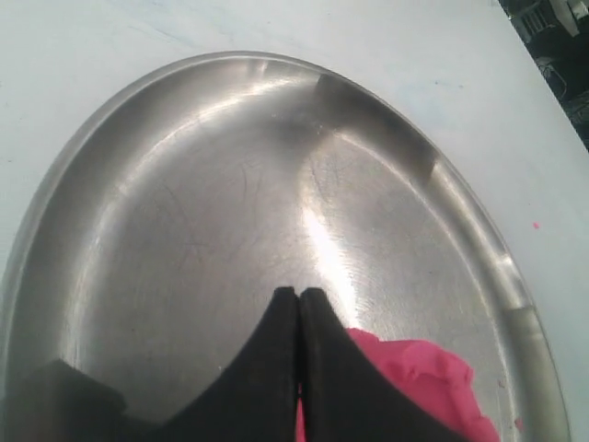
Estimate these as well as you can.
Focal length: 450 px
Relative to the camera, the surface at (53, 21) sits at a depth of 0.167 meters.
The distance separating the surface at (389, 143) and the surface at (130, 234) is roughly 0.156 meters.
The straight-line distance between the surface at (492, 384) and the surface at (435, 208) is 0.093 meters.
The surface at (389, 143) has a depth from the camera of 0.250 meters.
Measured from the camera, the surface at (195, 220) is 0.160 meters away.
